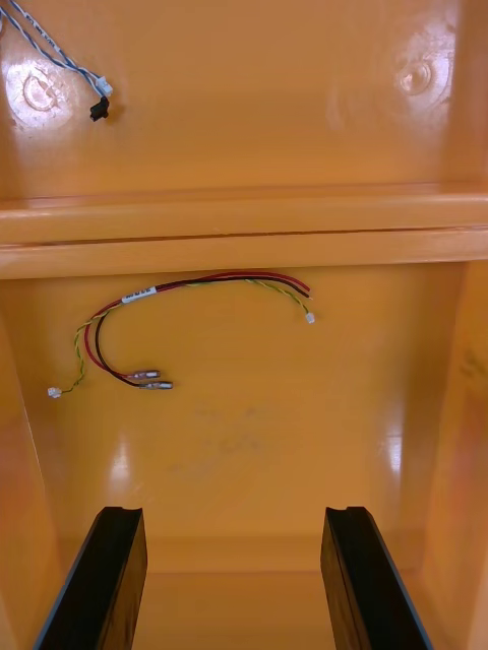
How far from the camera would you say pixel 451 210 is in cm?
18.0

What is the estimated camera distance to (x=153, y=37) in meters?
0.21

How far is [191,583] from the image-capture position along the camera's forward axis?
0.33 meters

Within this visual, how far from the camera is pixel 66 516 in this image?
1.051 feet

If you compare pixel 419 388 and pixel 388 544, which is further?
pixel 388 544

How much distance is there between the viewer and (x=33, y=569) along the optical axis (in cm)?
29.7

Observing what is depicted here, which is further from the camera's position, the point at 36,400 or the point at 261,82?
the point at 36,400

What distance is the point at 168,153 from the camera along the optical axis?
0.23 metres

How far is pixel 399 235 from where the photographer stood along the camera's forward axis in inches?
7.24

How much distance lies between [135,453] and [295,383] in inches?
5.13

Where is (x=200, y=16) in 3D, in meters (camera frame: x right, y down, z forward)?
(-0.018, -0.164, 0.211)

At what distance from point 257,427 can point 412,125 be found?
217 millimetres

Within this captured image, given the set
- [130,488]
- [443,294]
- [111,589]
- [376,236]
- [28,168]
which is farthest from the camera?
[130,488]

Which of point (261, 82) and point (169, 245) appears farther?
point (261, 82)

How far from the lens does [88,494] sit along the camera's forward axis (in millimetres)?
313

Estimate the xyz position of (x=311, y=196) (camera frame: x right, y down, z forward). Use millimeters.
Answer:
(36, -61, 191)

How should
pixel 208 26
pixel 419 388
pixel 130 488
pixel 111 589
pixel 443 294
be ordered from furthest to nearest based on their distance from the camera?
1. pixel 130 488
2. pixel 419 388
3. pixel 443 294
4. pixel 208 26
5. pixel 111 589

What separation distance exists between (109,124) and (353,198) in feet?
0.48

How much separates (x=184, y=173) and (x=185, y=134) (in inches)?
0.83

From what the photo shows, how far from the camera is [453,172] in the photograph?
0.23 meters

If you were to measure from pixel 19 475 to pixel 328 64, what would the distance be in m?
0.33

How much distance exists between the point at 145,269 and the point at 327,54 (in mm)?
155

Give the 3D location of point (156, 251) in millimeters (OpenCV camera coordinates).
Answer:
(-37, -34, 189)
